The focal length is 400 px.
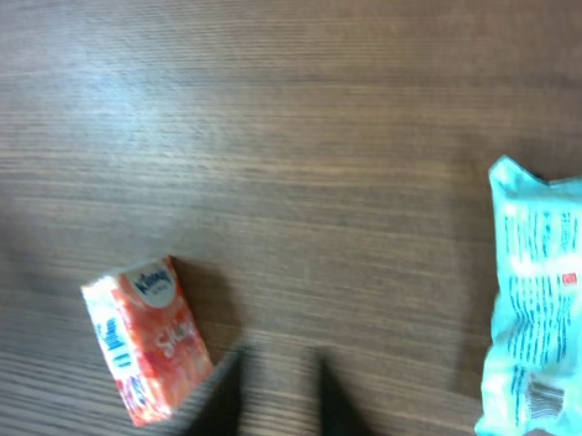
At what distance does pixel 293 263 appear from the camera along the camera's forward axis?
21.8 cm

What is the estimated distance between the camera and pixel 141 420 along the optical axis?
7.48 inches

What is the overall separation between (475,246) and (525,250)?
0.03 m

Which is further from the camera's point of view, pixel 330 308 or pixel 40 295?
pixel 40 295

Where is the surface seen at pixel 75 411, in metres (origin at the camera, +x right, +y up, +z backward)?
(-0.146, -0.131, -0.265)

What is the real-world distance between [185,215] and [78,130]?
0.286 ft

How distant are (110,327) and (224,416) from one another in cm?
14.8

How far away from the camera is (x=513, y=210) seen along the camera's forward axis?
0.17m

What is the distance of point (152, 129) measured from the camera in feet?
0.75

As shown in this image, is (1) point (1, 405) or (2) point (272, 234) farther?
(1) point (1, 405)

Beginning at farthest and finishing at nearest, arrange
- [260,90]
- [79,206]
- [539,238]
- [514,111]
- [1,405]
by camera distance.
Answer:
[1,405] > [79,206] > [260,90] > [514,111] > [539,238]

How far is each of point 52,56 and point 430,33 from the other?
0.22 metres

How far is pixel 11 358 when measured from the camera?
0.897 ft

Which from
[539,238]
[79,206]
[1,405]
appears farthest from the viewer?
[1,405]

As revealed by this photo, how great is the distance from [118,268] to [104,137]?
0.263 ft

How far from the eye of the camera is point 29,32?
24.1 cm

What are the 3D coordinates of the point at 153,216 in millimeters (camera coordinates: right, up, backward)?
(-81, 1, -235)

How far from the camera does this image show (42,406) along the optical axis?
272 millimetres

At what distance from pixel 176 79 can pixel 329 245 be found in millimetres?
125

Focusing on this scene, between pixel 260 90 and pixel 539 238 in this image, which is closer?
pixel 539 238

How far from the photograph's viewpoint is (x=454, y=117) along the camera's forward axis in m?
0.19

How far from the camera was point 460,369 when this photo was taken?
204 mm

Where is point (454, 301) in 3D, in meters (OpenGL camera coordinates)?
(0.081, -0.042, -0.201)
